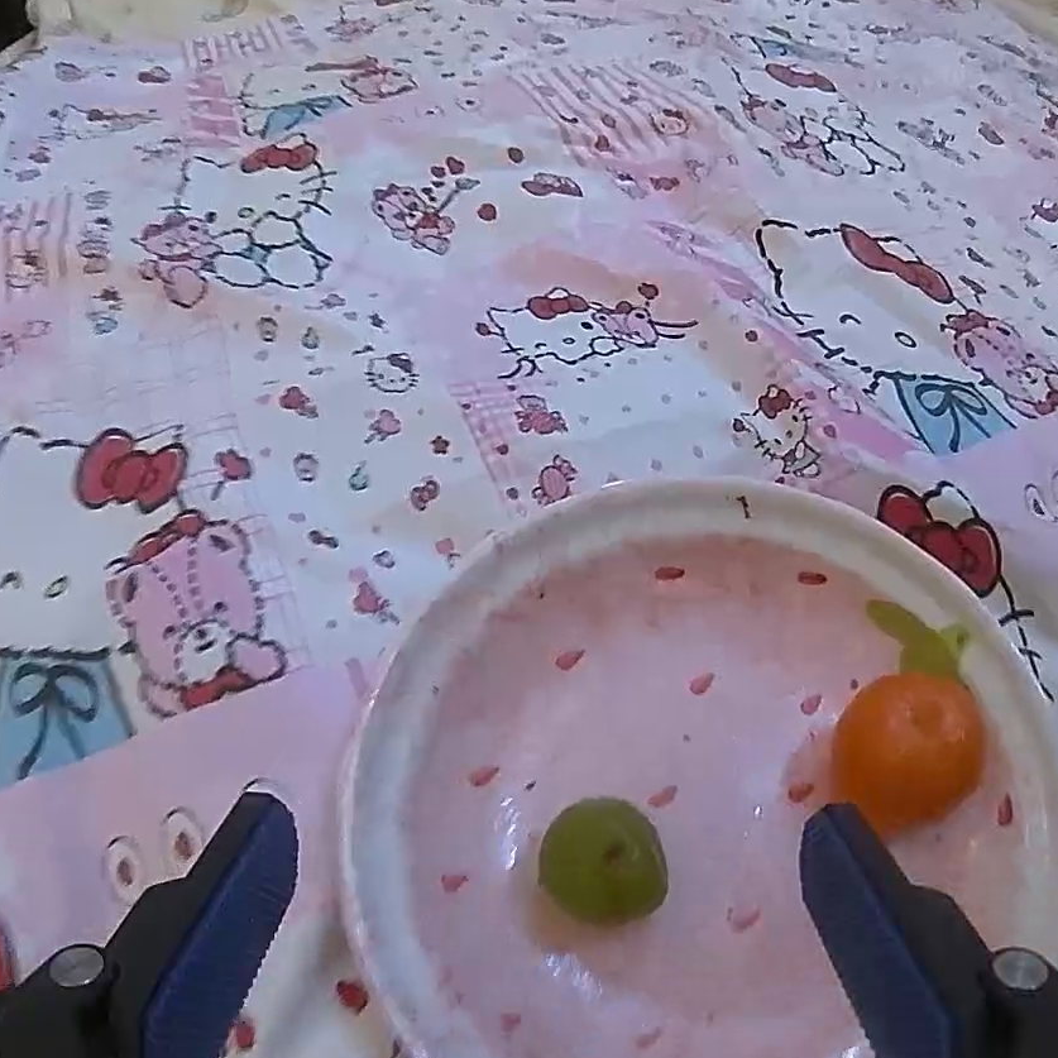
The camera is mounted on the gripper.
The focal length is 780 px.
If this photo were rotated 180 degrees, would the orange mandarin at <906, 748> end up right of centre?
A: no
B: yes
A: no
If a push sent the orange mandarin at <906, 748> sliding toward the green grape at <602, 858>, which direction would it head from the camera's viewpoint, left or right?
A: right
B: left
B: left
